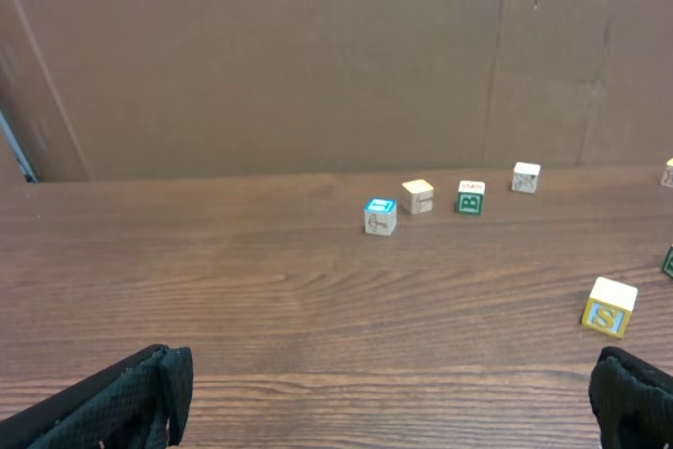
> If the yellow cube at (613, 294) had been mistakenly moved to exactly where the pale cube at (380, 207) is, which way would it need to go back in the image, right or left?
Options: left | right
right
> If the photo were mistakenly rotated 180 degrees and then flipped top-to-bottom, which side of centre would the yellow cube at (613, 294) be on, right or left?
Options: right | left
left
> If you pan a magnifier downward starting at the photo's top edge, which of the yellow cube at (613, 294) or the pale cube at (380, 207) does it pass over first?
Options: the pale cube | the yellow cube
the pale cube
